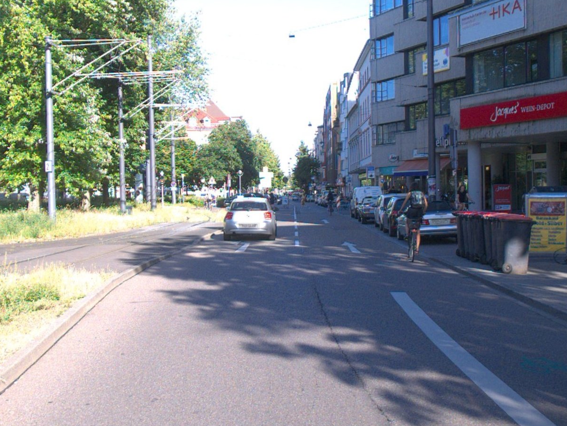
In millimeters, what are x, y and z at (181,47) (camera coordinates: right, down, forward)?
(-9036, -13953, 67114)

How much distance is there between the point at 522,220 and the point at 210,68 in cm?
5879

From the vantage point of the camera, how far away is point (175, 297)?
11543 mm

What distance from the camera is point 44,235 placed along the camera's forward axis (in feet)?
85.5

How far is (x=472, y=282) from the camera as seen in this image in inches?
533

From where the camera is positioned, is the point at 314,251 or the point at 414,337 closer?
the point at 414,337

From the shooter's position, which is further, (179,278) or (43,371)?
(179,278)

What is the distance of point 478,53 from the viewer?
119 feet

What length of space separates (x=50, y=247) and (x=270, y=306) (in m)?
13.2

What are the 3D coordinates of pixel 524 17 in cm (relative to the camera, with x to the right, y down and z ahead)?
(1006, -778, 3228)

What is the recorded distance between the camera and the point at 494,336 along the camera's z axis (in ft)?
28.0

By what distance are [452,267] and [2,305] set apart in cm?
1003

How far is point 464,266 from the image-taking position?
1574 cm

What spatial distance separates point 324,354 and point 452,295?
191 inches

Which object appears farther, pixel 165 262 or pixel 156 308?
pixel 165 262

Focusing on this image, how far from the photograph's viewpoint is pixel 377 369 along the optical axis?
22.9ft

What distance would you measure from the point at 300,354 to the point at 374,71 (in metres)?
68.0

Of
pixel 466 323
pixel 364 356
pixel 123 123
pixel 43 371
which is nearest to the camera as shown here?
pixel 43 371

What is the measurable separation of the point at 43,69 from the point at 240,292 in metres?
22.9

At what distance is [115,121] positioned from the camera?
4268 centimetres

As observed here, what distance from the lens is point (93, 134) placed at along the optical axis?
32186 mm

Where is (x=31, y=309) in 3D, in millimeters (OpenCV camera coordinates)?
(-3143, 1156, 9412)

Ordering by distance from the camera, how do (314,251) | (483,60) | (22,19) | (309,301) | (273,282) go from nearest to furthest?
1. (309,301)
2. (273,282)
3. (314,251)
4. (22,19)
5. (483,60)
